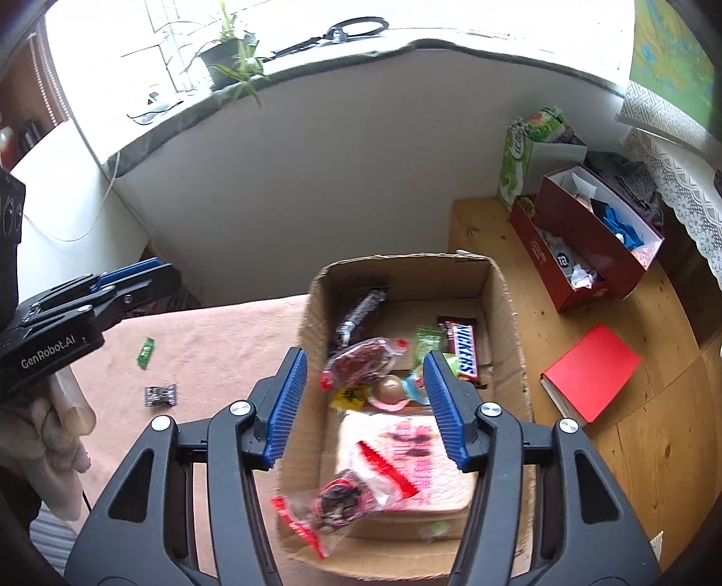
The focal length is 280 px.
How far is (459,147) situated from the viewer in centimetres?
60.9

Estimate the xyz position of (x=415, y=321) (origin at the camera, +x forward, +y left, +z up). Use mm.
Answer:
(273, -52, -37)

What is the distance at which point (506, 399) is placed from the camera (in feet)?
0.621

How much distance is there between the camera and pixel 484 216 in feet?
2.287

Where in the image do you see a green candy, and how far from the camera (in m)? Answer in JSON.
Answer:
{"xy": [145, 353], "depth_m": 0.300}

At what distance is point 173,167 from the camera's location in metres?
0.547

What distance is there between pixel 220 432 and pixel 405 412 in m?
0.167

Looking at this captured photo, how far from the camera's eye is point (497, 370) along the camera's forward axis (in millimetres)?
216

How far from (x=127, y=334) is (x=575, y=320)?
865mm

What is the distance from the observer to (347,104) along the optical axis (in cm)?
50.5

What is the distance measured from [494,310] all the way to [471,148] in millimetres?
552

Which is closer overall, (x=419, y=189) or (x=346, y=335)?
(x=346, y=335)

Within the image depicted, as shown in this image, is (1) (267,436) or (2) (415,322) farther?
(2) (415,322)

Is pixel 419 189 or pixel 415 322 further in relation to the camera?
pixel 419 189

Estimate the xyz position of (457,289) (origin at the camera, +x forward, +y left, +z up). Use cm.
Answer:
(26.8, -9.5, -0.4)

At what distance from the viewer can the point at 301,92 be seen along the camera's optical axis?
46.8 cm

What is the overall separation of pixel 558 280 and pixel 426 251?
488 millimetres

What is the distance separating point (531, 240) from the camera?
1.862ft

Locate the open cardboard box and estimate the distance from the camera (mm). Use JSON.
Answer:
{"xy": [506, 307], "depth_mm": 208}
